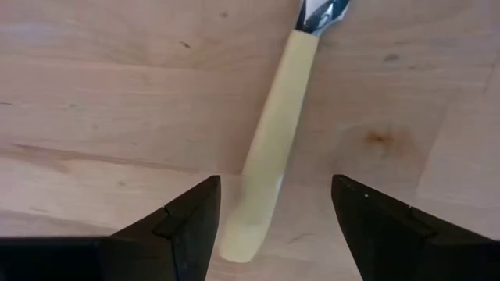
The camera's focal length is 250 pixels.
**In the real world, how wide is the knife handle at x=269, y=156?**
0.017 m.

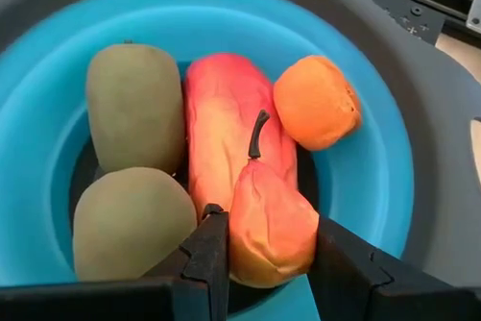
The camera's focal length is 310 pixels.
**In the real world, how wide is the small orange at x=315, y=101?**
0.034 m.

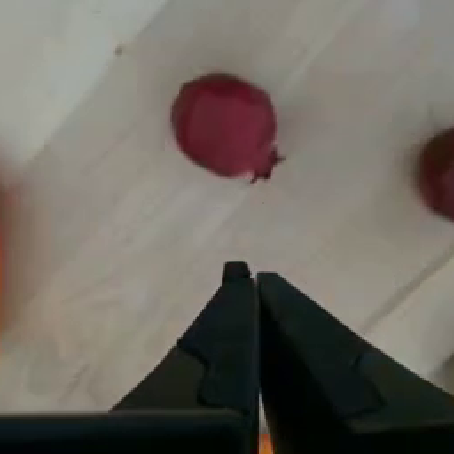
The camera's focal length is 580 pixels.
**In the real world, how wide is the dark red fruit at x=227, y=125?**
0.046 m.

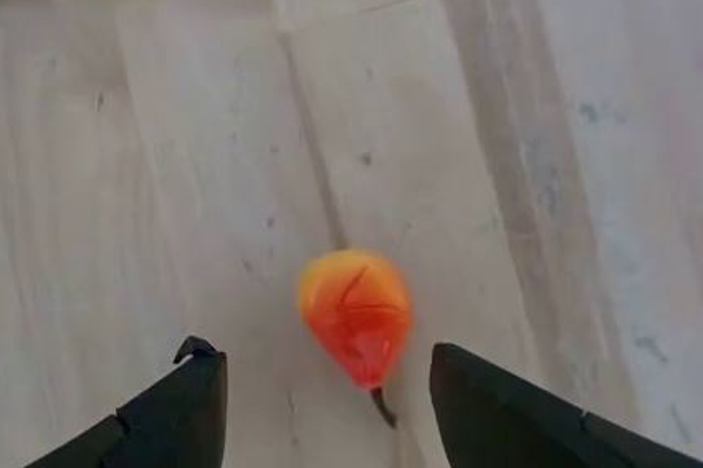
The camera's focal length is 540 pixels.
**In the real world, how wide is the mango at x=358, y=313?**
0.031 m.

